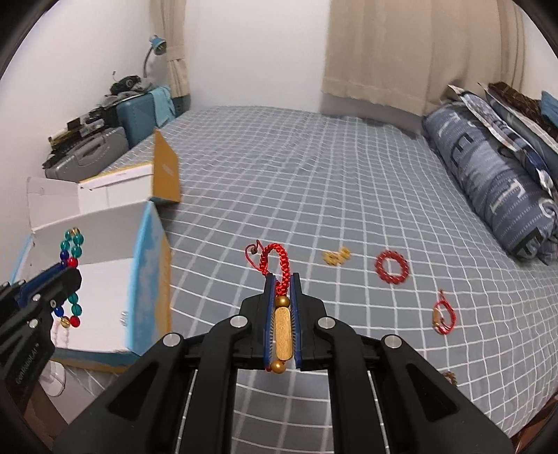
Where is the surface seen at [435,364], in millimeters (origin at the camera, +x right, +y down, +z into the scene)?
(229, 208, 215)

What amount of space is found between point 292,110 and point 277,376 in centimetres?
116.8

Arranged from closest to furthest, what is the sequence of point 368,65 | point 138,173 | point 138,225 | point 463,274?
point 138,225, point 463,274, point 138,173, point 368,65

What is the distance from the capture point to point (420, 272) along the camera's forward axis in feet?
1.15

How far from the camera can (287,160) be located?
70.8cm

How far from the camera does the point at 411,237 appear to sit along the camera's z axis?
43.5cm

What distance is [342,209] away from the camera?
508 millimetres

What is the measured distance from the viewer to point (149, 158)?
0.72 metres

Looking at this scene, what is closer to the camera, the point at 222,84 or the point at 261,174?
the point at 261,174

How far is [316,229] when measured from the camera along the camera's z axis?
442 millimetres

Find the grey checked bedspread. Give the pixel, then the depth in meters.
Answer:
[279,182], 0.590 meters

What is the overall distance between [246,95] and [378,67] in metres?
0.74

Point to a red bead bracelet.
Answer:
(391, 267)

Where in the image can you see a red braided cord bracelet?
(277, 265)

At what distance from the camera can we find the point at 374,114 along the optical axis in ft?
3.25

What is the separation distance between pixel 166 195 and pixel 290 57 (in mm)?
1012

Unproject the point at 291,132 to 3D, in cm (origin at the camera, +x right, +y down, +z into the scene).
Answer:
(2.8, -42.9, 90.5)

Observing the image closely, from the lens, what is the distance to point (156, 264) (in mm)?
266

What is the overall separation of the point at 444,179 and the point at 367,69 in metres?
0.62

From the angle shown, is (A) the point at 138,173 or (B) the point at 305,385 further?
(A) the point at 138,173
